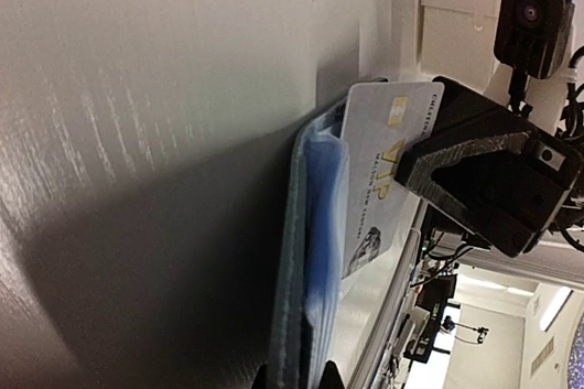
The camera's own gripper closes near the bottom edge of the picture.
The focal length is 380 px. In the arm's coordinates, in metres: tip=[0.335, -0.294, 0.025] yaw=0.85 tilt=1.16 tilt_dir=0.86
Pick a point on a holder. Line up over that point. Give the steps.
Holder: pixel (304, 259)
Spot straight below the gripper: (232, 357)
Offset right in the picture ≈ 0.005 m
Offset up in the picture ≈ 0.038 m
Picture right, in the arm's axes = (cos(yaw), sin(yaw)) = (cos(0.85), sin(0.85)) = (0.660, 0.751)
Picture up, in the arm's axes = (-sin(yaw), cos(yaw)) = (-0.751, 0.660)
Move = offset right × picture right + offset up × picture up = 0.005 × (0.660, 0.751) + 0.038 × (-0.751, 0.660) = (-0.025, 0.029) m
Goal = tip + move = (0.335, -0.294) + (-0.025, 0.029) = (0.310, -0.265) m
Length of the move = √((-0.025)² + 0.029²) = 0.038 m
Already lined up (within 0.02 m)? 0.038 ≥ 0.02, so no
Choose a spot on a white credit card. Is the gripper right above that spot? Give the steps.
White credit card: pixel (378, 176)
Spot straight below the gripper: (232, 357)
Offset right in the picture ≈ 0.074 m
Offset up in the picture ≈ 0.031 m
Picture right, in the arm's axes = (cos(yaw), sin(yaw)) = (cos(0.85), sin(0.85)) = (0.660, 0.751)
Picture up, in the arm's axes = (-sin(yaw), cos(yaw)) = (-0.751, 0.660)
Move = offset right × picture right + offset up × picture up = 0.074 × (0.660, 0.751) + 0.031 × (-0.751, 0.660) = (0.026, 0.076) m
Goal = tip + move = (0.335, -0.294) + (0.026, 0.076) = (0.361, -0.218) m
Length of the move = √(0.026² + 0.076²) = 0.080 m
Lined up (within 0.02 m)? 0.080 ≥ 0.02, so no
